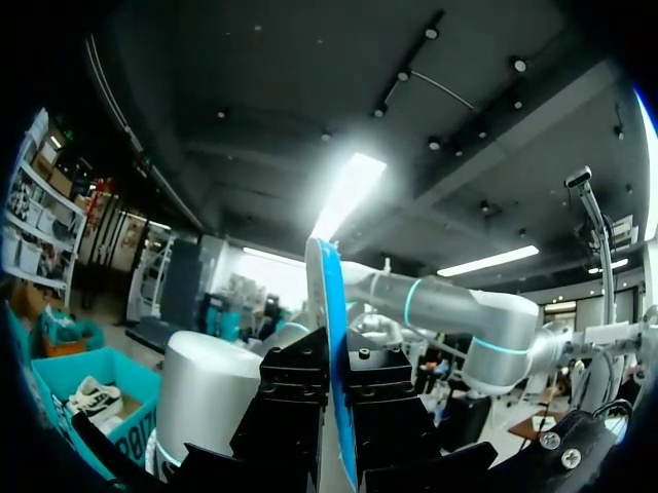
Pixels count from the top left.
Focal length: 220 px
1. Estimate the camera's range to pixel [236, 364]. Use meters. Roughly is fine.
Around 0.13 m.
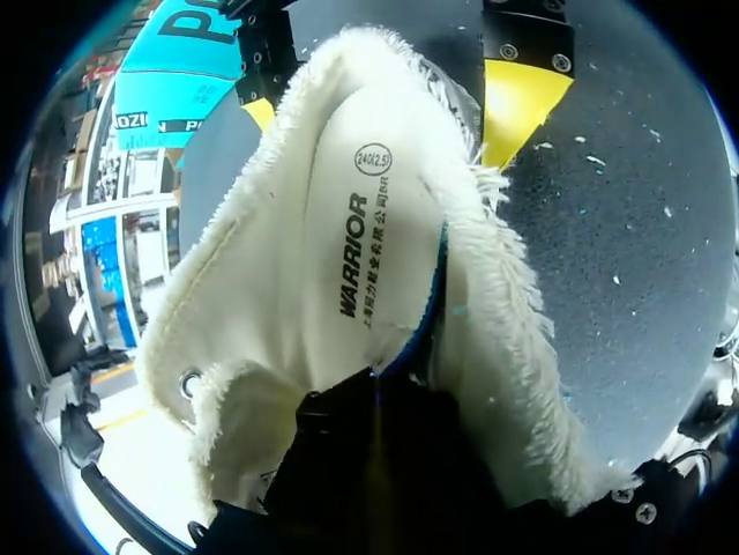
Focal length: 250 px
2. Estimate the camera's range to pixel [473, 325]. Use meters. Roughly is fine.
Around 0.07 m.
